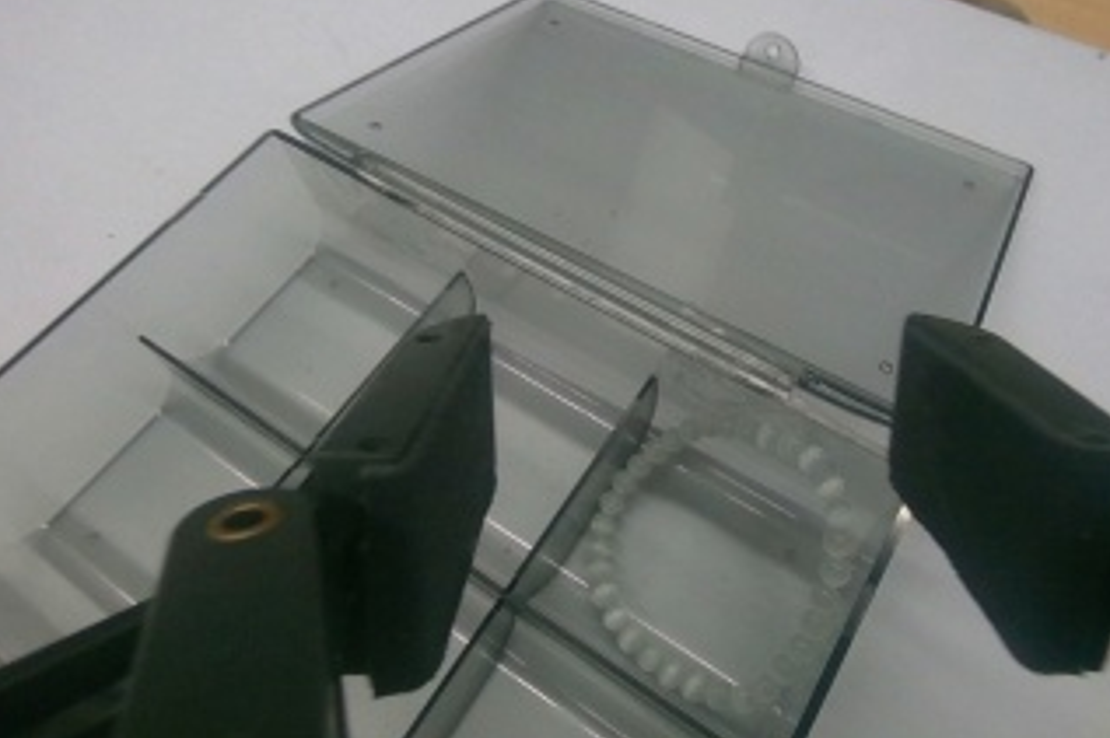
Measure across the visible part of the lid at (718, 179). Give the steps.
Actual span ≈ 20.6 cm
Edge pixels: (437, 42), (981, 308)
Span in pixels = sqrt((981 - 437)^2 + (308 - 42)^2) = 606 px
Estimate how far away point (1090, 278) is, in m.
0.22
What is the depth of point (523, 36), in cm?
28.0
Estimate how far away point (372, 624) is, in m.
0.07
